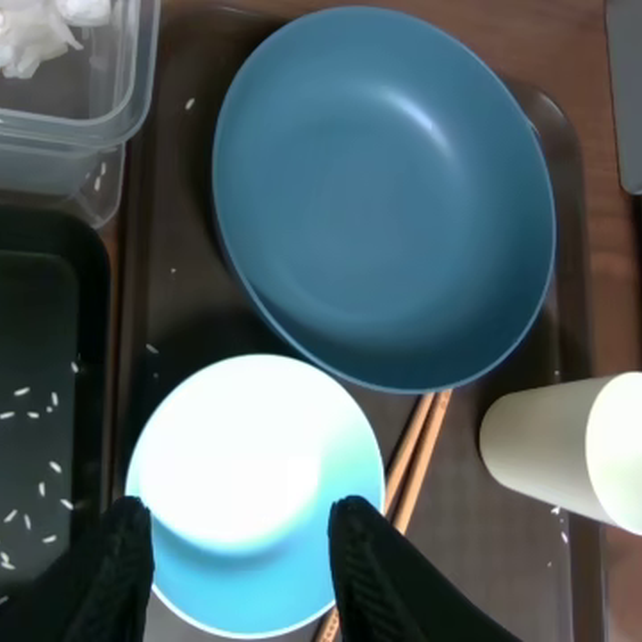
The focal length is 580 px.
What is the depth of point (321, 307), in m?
0.320
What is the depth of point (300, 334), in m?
0.306
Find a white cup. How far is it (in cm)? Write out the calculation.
Position in the image: (591, 446)
Endpoints: (570, 511), (617, 374)
Apparent span = √((617 − 570)² + (511 − 374)²) = 145 px
True span ≈ 7.1 cm
Distance = focal length × true span ÷ apparent span = 580 × 7.1 ÷ 145 = 28.4 cm
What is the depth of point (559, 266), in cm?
38.0
